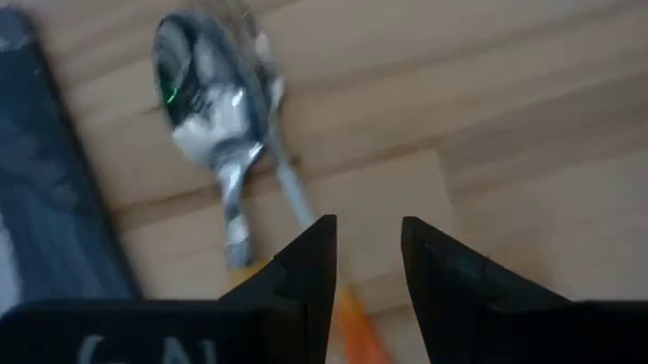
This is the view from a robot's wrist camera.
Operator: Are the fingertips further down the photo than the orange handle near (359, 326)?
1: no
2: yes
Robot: 1
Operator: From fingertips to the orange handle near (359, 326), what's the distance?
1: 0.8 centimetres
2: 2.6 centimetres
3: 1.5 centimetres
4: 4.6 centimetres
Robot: 4
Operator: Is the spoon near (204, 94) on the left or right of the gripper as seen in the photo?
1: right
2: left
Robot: 2
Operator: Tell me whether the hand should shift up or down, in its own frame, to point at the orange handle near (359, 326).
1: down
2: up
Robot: 1
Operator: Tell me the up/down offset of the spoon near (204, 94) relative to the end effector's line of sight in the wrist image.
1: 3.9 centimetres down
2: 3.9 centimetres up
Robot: 2
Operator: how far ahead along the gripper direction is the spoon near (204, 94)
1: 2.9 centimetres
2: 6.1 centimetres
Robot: 1
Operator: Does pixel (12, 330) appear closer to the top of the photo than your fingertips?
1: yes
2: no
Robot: 2
